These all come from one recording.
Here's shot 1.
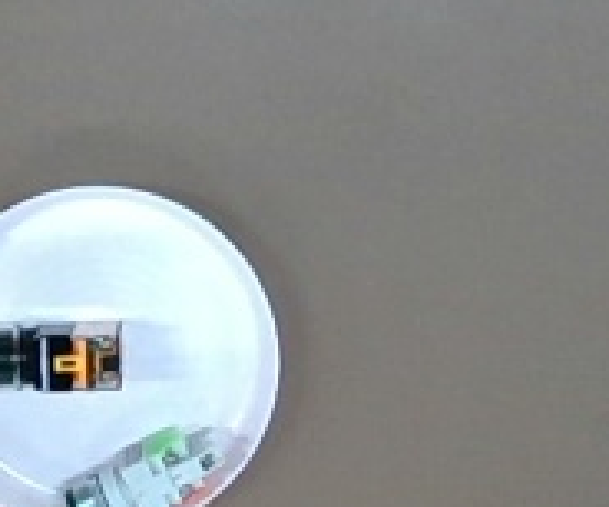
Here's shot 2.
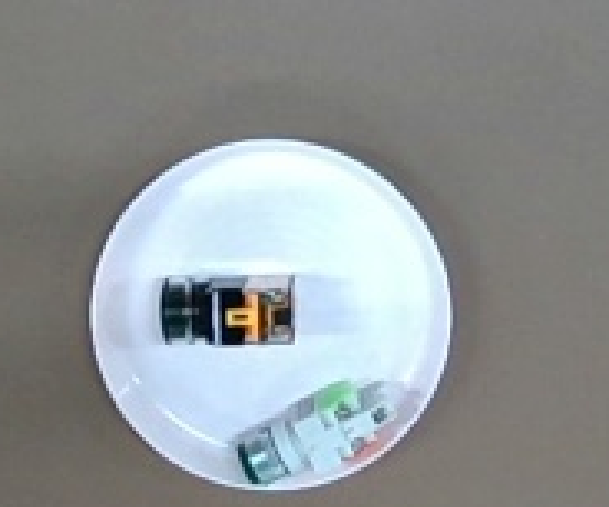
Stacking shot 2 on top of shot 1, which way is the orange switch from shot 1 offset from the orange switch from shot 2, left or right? left
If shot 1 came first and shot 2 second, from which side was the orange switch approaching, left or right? left
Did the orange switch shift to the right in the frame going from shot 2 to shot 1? no
